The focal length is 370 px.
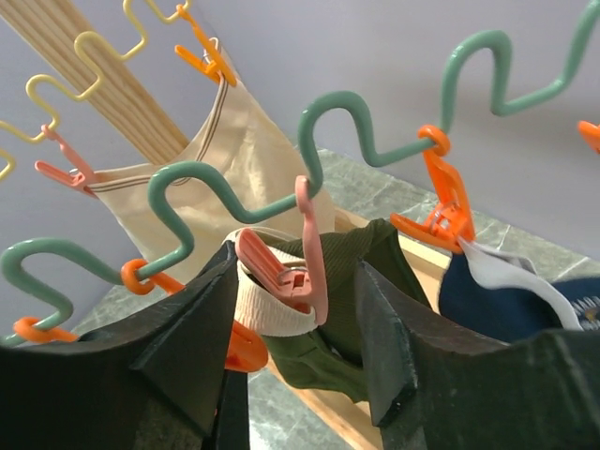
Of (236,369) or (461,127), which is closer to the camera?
(236,369)

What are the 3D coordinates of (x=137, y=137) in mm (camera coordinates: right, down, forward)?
(-171, -86, 367)

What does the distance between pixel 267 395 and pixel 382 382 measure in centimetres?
44.9

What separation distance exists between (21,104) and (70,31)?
33.8 centimetres

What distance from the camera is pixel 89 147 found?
2.035 ft

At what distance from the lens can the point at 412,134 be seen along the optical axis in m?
0.497

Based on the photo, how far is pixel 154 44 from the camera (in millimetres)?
623

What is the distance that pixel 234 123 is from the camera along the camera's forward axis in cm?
35.3

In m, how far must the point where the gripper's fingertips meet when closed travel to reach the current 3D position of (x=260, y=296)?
0.018

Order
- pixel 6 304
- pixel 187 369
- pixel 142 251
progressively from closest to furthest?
pixel 187 369, pixel 142 251, pixel 6 304

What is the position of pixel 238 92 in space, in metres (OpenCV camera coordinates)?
(-0.065, -0.125, 0.349)

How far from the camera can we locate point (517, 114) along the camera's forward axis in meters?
0.361

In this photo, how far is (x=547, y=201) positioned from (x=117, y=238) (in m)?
0.714

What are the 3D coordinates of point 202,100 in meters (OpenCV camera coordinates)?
(-0.206, -0.240, 0.718)

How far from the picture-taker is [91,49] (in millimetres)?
306

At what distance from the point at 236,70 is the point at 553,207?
0.609m

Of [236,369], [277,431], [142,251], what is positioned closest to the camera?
[236,369]

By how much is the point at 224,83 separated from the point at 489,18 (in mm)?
237

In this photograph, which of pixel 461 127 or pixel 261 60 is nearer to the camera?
pixel 461 127

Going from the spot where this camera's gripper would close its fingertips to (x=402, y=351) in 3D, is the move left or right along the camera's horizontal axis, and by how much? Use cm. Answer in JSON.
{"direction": "right", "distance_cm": 2.4}

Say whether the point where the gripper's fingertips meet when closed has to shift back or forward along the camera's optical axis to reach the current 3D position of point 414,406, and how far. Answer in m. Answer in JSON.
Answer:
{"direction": "back", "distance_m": 0.087}

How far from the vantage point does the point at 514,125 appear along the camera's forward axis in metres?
0.373

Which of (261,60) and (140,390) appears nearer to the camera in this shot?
(140,390)

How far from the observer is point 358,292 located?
0.131 meters

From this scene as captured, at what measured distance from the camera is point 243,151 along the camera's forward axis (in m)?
0.372

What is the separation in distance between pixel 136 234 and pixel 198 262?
0.243 ft

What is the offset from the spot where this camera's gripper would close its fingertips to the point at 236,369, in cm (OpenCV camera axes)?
(-2.6, 4.6, 1.3)
